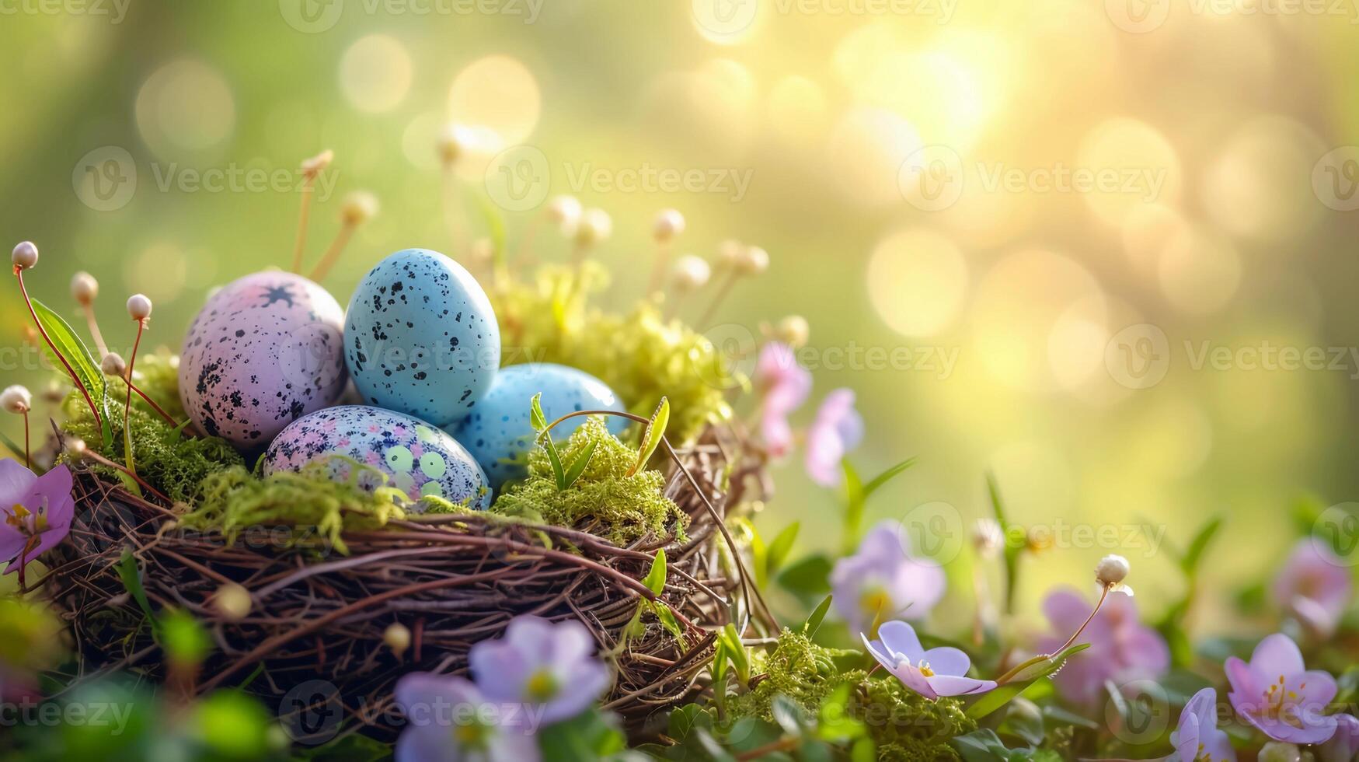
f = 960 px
<question>camera to the slender flower stem at pixel [54, 347] distance pls</question>
<answer>~19.4 centimetres</answer>
<question>Is it the case that the pink speckled egg at pixel [263, 357] is closer to the camera than the spot at pixel [268, 519]? Write 1 for yes and 0 for no.</question>
<answer>0</answer>
<question>What's the range from the camera to the light blue speckled egg at pixel [384, 452]?</question>
<answer>~19.9 centimetres</answer>
<question>Depth-wise, which is further back, the spot at pixel [18, 207] or the bird nest at pixel [395, 587]?</question>
<answer>The spot at pixel [18, 207]</answer>
